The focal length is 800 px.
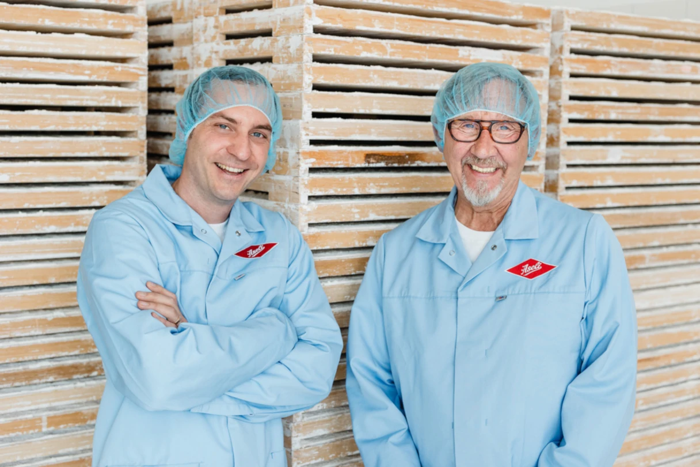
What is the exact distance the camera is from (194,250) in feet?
7.97

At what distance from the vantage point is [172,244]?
2393mm

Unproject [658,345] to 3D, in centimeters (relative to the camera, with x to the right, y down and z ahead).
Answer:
(138, 50, 357)

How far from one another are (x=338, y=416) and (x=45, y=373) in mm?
1046

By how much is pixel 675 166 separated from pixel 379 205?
1575 mm

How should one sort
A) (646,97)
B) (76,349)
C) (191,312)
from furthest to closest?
(646,97), (76,349), (191,312)

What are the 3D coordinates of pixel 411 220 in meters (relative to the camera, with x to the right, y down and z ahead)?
(0.21, -0.04, 2.79)

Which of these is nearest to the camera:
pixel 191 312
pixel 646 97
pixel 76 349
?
pixel 191 312

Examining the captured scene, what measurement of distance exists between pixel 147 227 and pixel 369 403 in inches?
36.8

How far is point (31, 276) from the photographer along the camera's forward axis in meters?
2.74

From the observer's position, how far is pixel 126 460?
2254 millimetres

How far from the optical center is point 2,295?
2.68 m

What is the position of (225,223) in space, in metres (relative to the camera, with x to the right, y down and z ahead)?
(-0.41, -0.03, 2.60)

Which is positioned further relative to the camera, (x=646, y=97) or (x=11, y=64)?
(x=646, y=97)

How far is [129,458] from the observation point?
7.39ft

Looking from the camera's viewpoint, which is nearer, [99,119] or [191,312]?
[191,312]

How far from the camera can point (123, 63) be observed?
115 inches

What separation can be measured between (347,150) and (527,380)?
101 cm

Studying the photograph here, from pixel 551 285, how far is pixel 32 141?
5.85ft

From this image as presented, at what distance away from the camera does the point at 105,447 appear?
2295 mm

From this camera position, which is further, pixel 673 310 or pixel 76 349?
pixel 673 310

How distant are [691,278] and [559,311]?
1601 mm

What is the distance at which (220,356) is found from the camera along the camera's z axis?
221 cm
